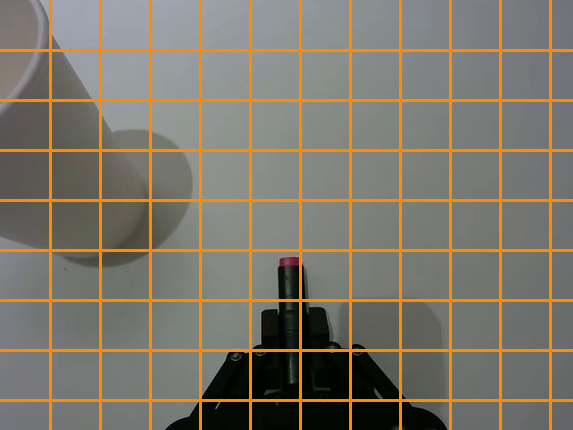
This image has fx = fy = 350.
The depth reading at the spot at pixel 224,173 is 8.5 inches.
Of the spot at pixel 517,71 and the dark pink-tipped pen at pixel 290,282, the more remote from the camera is the spot at pixel 517,71.
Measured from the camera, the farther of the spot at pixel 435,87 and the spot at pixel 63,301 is the spot at pixel 435,87.
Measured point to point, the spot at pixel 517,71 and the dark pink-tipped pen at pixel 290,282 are 8.2 inches apart.
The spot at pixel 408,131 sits 8.7 inches from the camera.
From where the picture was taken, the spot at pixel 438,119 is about 8.7 inches away.
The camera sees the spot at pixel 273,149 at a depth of 8.7 inches.
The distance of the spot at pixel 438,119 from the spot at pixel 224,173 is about 5.4 inches.
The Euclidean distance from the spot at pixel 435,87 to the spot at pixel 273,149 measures 4.5 inches.
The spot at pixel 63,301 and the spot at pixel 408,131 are 8.8 inches apart.
